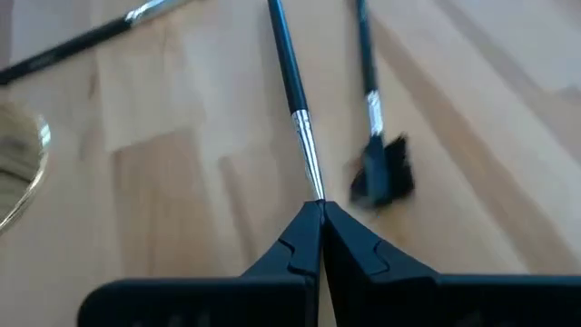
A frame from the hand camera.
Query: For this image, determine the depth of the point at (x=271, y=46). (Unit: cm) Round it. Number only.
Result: 15
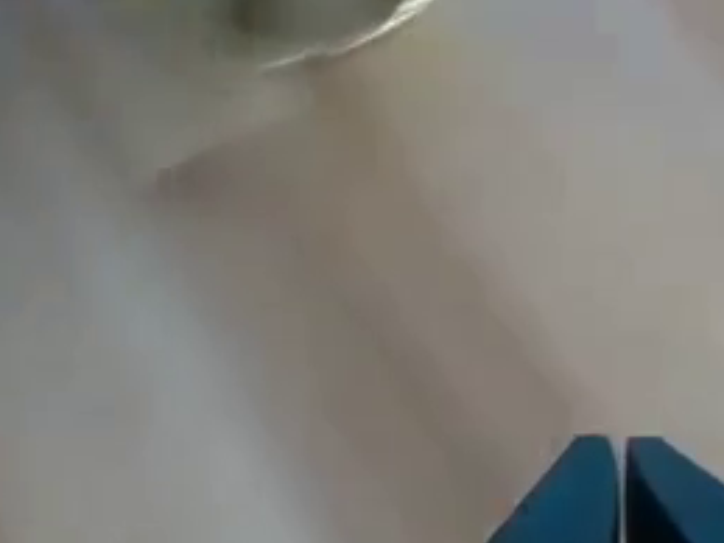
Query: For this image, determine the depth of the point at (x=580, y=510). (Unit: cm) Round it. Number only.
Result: 8
